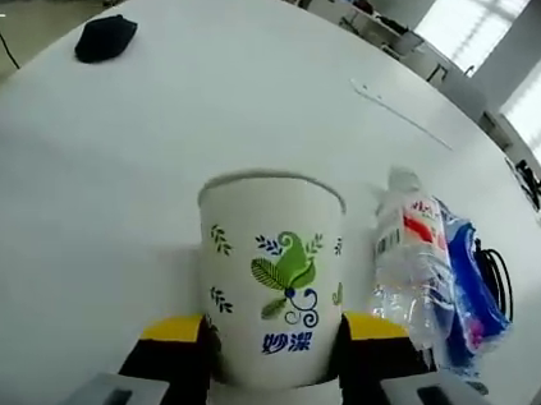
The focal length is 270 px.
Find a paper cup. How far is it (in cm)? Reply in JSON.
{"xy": [270, 225], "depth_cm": 9.3}
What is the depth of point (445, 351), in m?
0.17
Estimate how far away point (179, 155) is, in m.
0.19
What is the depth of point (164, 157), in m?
0.19
